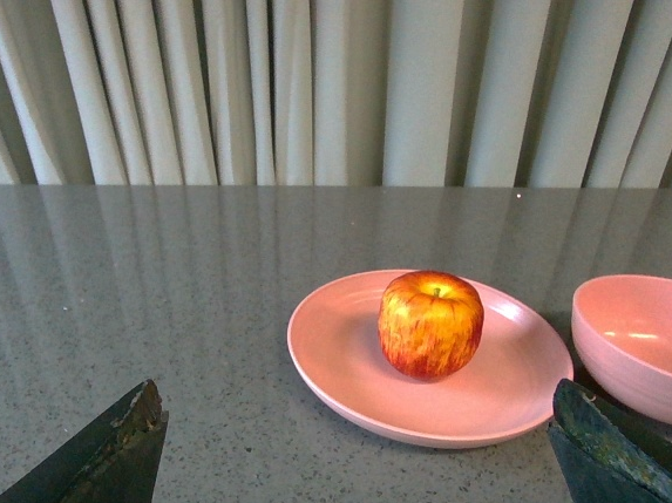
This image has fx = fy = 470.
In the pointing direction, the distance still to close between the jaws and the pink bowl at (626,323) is 0.221 meters.
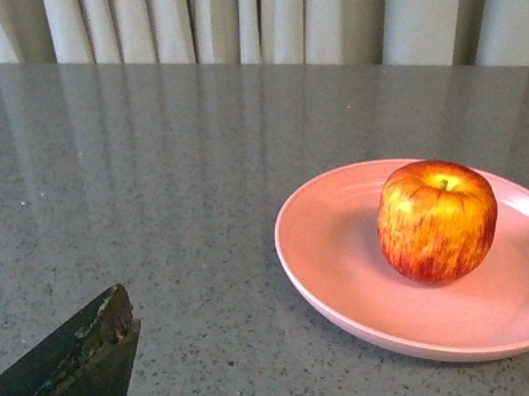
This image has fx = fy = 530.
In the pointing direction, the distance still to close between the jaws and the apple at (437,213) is 0.164 meters.
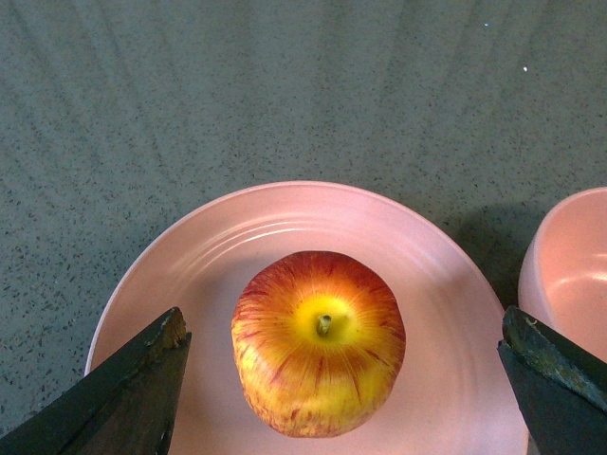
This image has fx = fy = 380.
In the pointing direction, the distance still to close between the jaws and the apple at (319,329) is 0.023 meters.
